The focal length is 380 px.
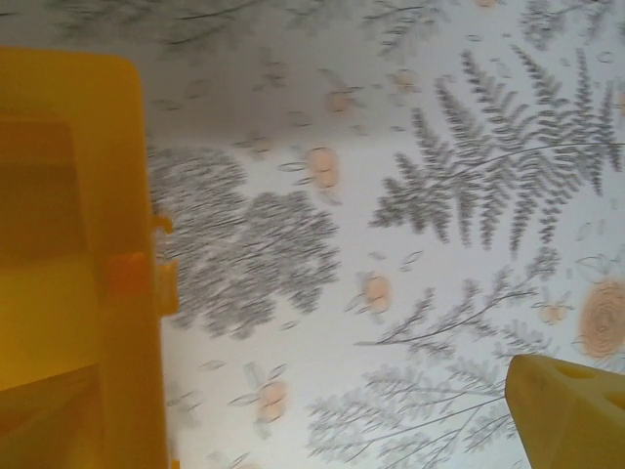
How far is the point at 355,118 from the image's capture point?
15.4 centimetres

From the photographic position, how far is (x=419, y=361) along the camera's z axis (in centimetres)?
17.5

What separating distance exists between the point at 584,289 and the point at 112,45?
250 mm

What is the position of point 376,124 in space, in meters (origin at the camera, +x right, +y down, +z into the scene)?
(0.025, -0.046, 0.158)

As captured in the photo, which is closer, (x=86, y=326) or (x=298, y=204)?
(x=86, y=326)

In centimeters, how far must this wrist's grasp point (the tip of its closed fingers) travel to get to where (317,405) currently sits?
7.7

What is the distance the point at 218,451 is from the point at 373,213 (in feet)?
0.374

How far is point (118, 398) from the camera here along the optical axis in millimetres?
67

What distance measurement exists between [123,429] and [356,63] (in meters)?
0.143

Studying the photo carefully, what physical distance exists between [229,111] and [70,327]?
3.52 inches

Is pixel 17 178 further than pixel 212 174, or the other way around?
pixel 212 174

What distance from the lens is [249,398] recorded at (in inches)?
5.92

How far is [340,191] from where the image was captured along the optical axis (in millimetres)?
155

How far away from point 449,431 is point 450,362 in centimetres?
3.6

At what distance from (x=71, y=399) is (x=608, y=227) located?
0.254 metres

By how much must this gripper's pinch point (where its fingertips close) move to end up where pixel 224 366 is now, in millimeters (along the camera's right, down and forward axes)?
(-37, 16, 52)

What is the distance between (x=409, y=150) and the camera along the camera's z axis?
164mm

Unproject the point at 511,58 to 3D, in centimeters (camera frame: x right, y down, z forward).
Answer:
(9.2, -8.3, 17.8)

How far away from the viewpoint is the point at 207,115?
136 millimetres

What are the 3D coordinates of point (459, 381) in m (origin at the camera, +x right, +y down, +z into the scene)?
(0.070, 0.072, 0.185)

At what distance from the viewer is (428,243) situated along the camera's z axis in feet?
0.561

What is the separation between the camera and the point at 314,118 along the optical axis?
0.149 m

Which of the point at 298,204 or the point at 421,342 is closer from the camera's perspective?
the point at 298,204

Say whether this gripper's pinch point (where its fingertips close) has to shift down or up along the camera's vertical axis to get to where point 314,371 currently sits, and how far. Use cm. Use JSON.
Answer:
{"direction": "down", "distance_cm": 2.3}

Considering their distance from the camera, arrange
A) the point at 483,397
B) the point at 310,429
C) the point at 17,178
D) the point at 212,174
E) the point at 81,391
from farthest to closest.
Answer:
the point at 483,397, the point at 310,429, the point at 212,174, the point at 17,178, the point at 81,391

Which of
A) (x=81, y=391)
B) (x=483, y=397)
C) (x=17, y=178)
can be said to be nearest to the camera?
(x=81, y=391)

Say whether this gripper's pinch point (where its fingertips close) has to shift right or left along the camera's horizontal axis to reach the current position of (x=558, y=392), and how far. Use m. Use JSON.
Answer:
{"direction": "right", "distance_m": 0.046}
